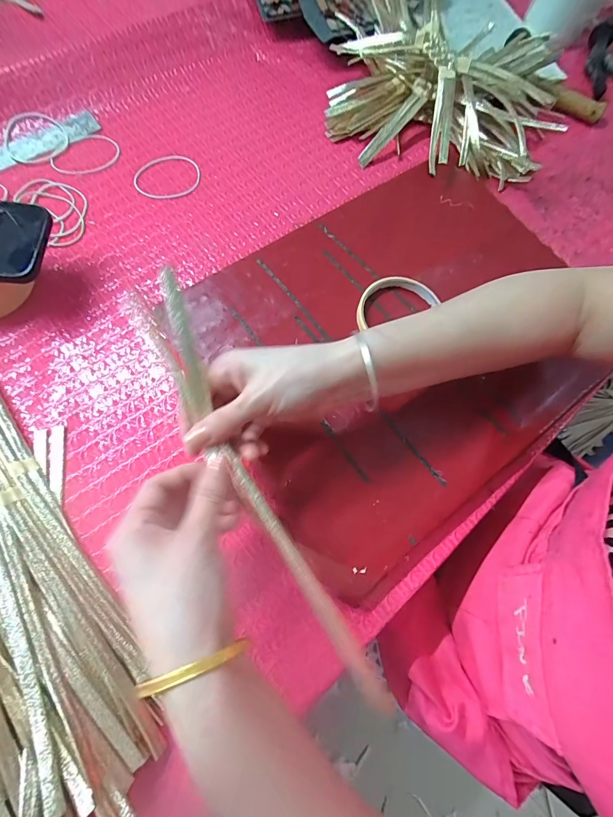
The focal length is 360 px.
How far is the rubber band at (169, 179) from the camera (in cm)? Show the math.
Endpoints: (133, 185), (201, 172)
True size ≈ 7.8 cm
Size in the image = √((201 - 133)² + (185 - 172)²) = 69 px
Distance = focal length · true size / size in the image = 360 · 7.8 / 69 = 40.7 cm
